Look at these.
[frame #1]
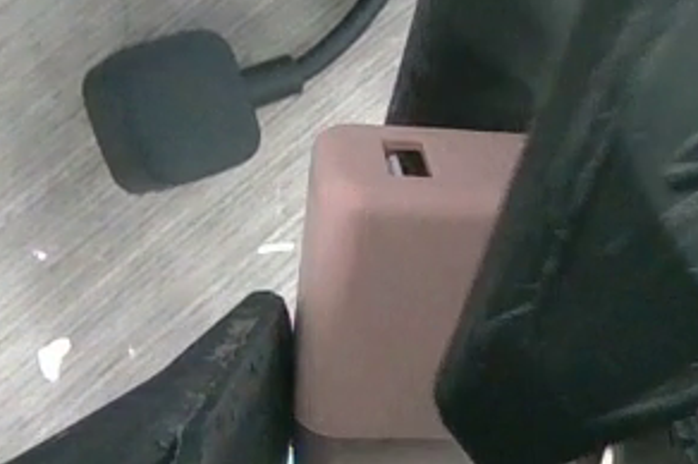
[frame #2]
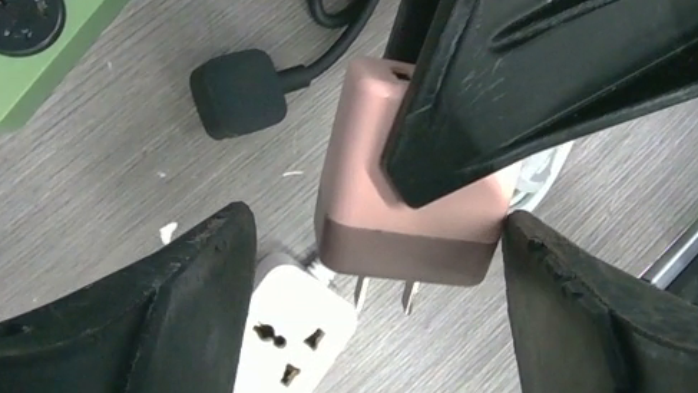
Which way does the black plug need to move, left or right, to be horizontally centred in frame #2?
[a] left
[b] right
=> b
